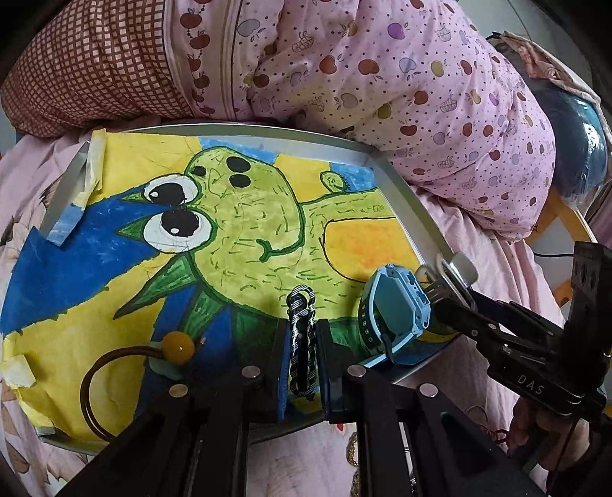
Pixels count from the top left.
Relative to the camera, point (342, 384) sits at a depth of 7.4 centimeters.
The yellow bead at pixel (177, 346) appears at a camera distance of 10.0 centimeters.
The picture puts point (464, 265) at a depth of 16.9 centimeters.
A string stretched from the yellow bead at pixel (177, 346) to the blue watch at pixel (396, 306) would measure 13.5 centimeters.
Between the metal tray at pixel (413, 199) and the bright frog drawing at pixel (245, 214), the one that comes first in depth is the bright frog drawing.
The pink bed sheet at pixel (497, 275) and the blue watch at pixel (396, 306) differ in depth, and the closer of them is the blue watch.
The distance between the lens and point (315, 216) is 21.1 centimeters.
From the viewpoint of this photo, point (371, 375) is 7.5 centimeters away.
